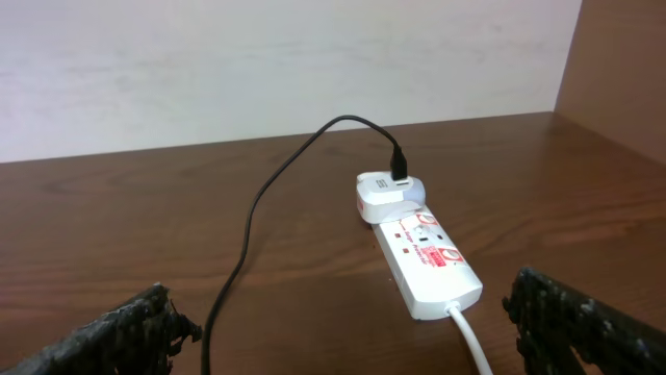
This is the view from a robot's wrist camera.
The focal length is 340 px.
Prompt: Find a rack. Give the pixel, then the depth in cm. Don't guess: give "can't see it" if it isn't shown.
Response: can't see it

Prompt: Give the pixel coordinates of the white adapter. Don't guess: give "can't see it" if it isn't shown.
Response: (x=387, y=195)

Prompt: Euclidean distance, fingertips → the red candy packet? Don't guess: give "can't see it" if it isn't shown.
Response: can't see it

